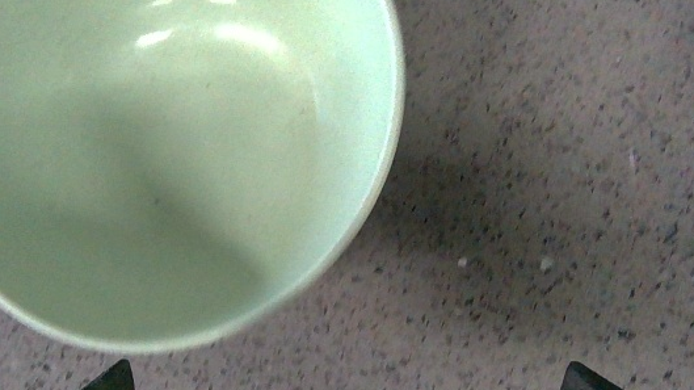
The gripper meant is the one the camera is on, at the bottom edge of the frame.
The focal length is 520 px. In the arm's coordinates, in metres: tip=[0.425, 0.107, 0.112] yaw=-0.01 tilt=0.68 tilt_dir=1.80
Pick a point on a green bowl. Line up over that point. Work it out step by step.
Green bowl: pixel (159, 118)
Going straight down, the gripper lands at: (358, 354)
Gap right in the picture ≈ -0.073 m
Gap up in the picture ≈ 0.084 m
Picture right, in the arm's axes = (cos(yaw), sin(yaw)) = (cos(-0.01), sin(-0.01)) = (1.000, -0.010)
Picture up, in the arm's axes = (-sin(yaw), cos(yaw)) = (0.010, 1.000)
Move = gap right · picture right + gap up · picture up = -0.073 · (1.000, -0.010) + 0.084 · (0.010, 1.000) = (-0.072, 0.085) m
Goal = tip + move = (0.425, 0.107) + (-0.072, 0.085) = (0.353, 0.192) m
Distance to move = √((-0.072)² + 0.085²) = 0.111 m
Lined up to begin with (within 0.02 m)? 0.111 ≥ 0.02, so no
